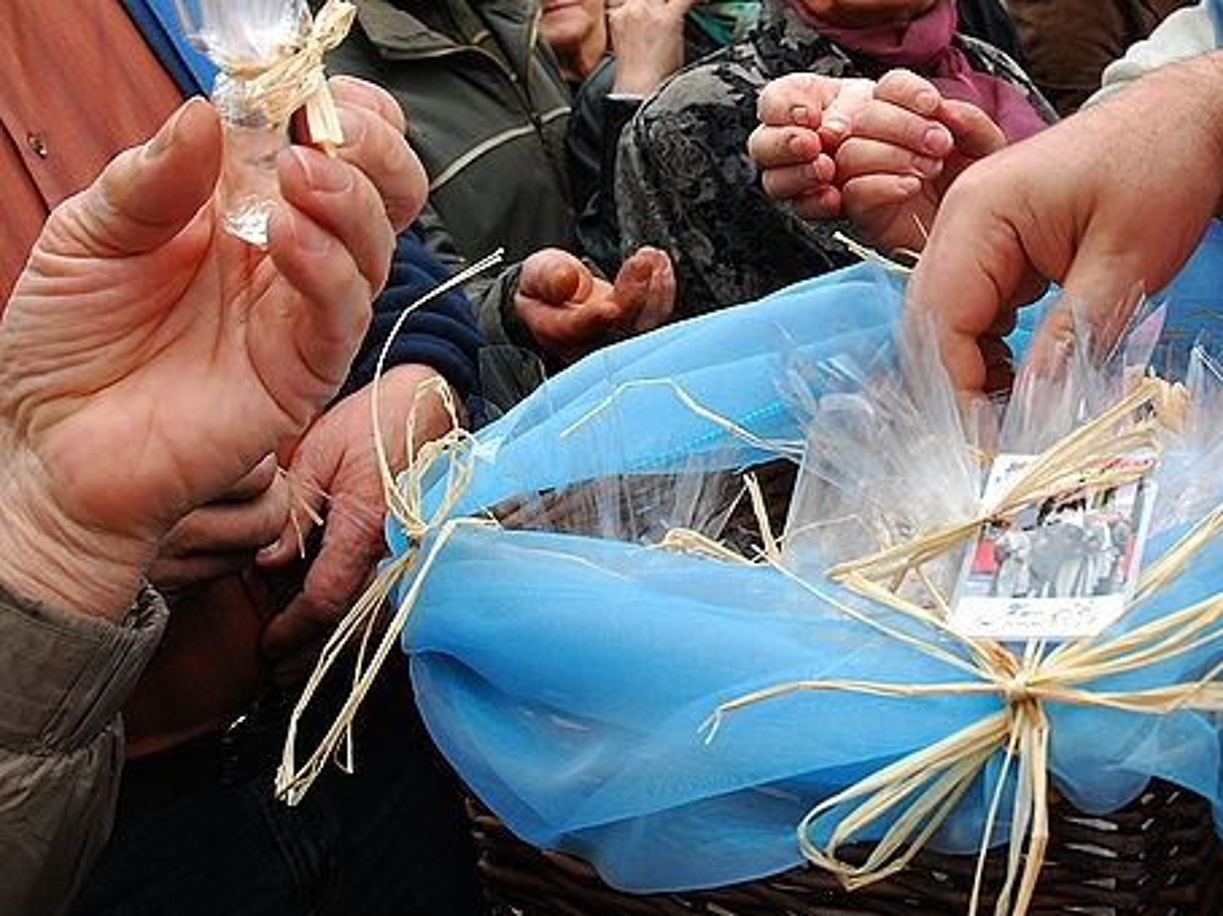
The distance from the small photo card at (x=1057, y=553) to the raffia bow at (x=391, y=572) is 29.4 cm.
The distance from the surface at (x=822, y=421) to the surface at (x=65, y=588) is 34.5 cm.
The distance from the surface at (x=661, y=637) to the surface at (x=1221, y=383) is 30.4 cm.
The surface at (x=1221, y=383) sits 99.5 cm from the camera.
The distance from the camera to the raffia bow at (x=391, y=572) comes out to 96.9 cm.
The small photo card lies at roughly 86.9 cm from the camera.
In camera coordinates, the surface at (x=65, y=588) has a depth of 98.3 cm.
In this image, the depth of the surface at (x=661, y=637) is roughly 85.5 cm.
